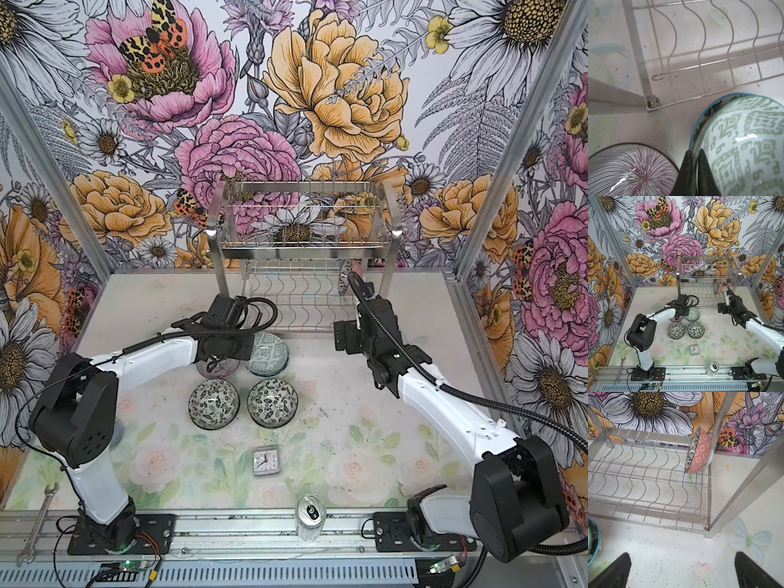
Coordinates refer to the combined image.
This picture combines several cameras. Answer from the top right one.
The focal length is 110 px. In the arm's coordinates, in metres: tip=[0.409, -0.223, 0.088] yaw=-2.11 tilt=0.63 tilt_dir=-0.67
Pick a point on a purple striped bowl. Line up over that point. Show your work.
Purple striped bowl: pixel (622, 171)
Going straight down, the gripper lands at: (689, 139)
Error right in the picture ~ -0.084 m
Error up in the picture ~ -0.031 m
Picture right, in the arm's axes = (cos(yaw), sin(yaw)) = (cos(-2.11), sin(-2.11)) = (-0.513, -0.858)
Picture up, in the arm's axes = (-sin(yaw), cos(yaw)) = (0.858, -0.513)
Move = error right * picture right + error up * picture up = -0.084 * (-0.513, -0.858) + (-0.031) * (0.858, -0.513) = (0.016, 0.088) m
Goal = tip + move = (0.409, -0.223) + (0.016, 0.088) = (0.425, -0.135) m
Length of the move = sqrt(0.016**2 + 0.088**2) = 0.089 m
Lined up to begin with (within 0.02 m)? 0.089 >= 0.02, so no
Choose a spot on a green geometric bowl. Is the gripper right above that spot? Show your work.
Green geometric bowl: pixel (754, 144)
Going straight down, the gripper lands at: (689, 139)
Error right in the picture ~ 0.075 m
Error up in the picture ~ -0.001 m
Picture right, in the arm's axes = (cos(yaw), sin(yaw)) = (cos(-2.11), sin(-2.11)) = (-0.513, -0.858)
Picture up, in the arm's axes = (-sin(yaw), cos(yaw)) = (0.858, -0.513)
Move = error right * picture right + error up * picture up = 0.075 * (-0.513, -0.858) + (-0.001) * (0.858, -0.513) = (-0.039, -0.064) m
Goal = tip + move = (0.409, -0.223) + (-0.039, -0.064) = (0.370, -0.287) m
Length of the move = sqrt((-0.039)**2 + (-0.064)**2) = 0.075 m
Lined up (within 0.02 m)? 0.075 >= 0.02, so no
